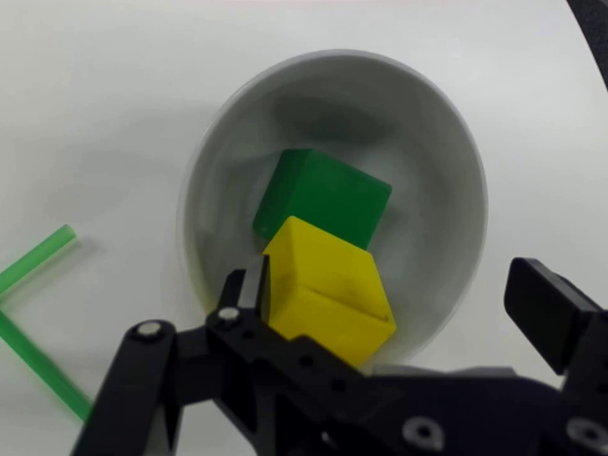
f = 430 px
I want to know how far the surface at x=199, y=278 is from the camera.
~19.0cm.
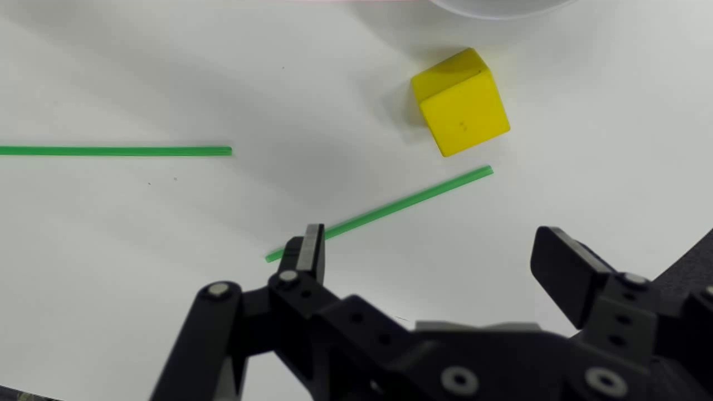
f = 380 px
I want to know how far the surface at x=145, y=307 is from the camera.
~47.7cm.
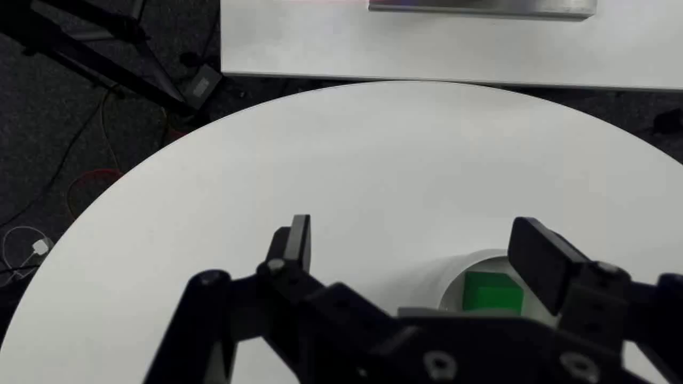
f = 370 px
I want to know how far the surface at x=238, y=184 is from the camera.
~46.3cm.
